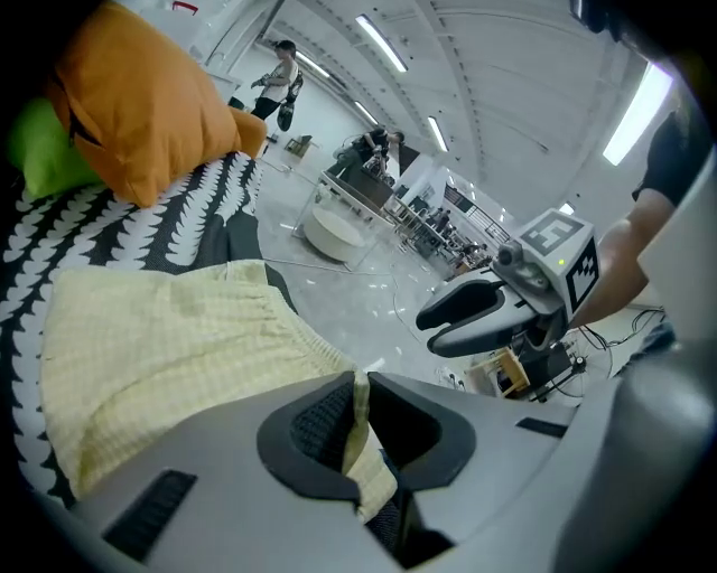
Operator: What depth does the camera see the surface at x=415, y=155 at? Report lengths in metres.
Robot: 4.31m or so.
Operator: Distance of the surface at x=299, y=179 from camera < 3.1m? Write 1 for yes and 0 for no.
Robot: 1
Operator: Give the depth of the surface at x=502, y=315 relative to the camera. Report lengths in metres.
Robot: That's 0.13m.
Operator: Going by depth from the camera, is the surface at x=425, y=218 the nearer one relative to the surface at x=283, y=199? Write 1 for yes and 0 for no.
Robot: 0
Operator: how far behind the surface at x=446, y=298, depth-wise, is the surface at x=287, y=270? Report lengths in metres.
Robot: 0.65m, approximately.
